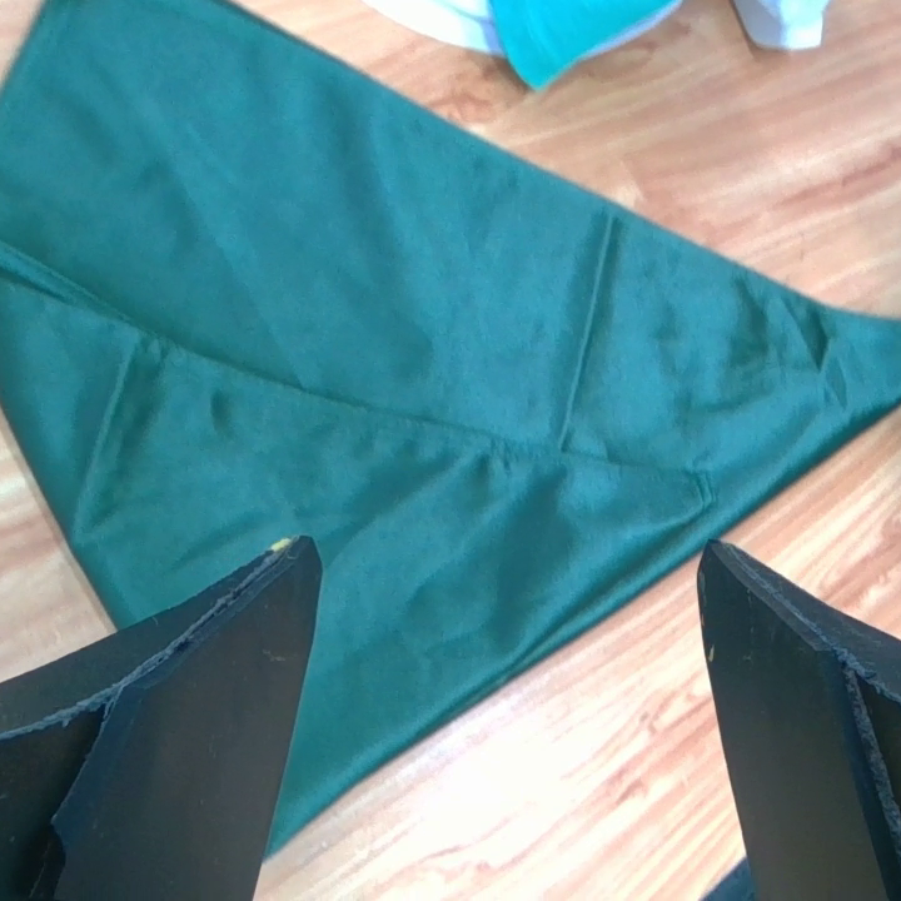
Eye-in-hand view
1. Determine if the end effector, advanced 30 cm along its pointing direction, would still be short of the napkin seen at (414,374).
Nope.
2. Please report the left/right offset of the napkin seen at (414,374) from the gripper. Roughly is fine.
Left 0.04 m.
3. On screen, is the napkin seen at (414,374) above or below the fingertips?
Above.
